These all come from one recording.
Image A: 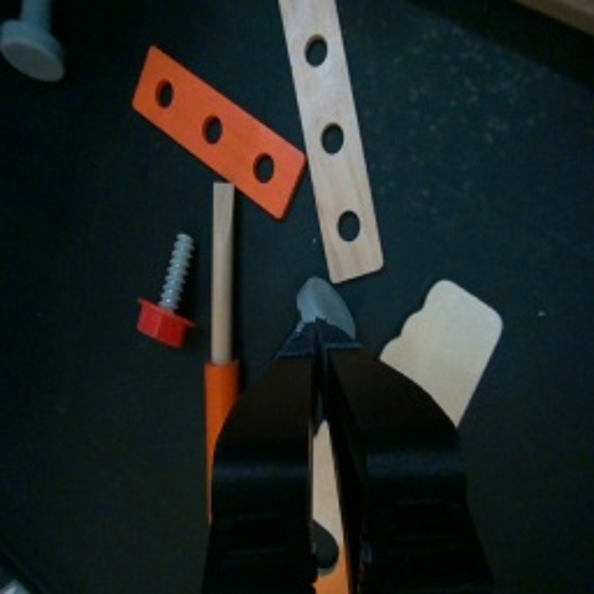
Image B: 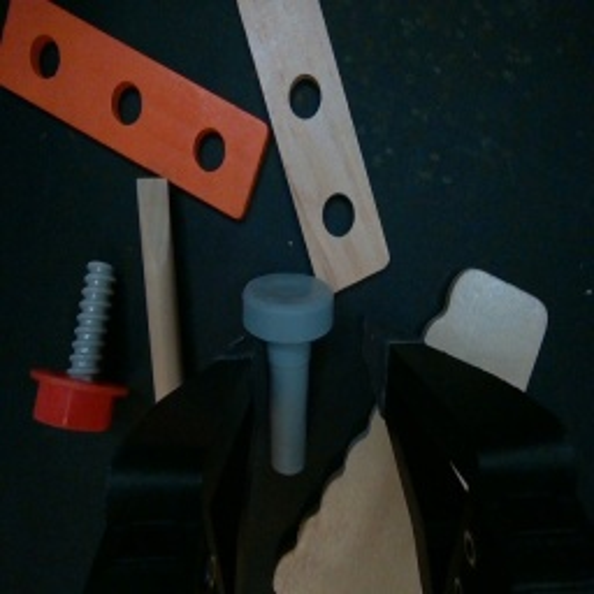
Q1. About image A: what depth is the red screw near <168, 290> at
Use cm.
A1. Somewhere near 22.0 cm.

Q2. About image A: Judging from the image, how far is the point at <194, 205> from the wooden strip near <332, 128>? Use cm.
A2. Somewhere around 9.2 cm.

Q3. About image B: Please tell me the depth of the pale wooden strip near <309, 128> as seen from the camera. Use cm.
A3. Estimated at 14.3 cm.

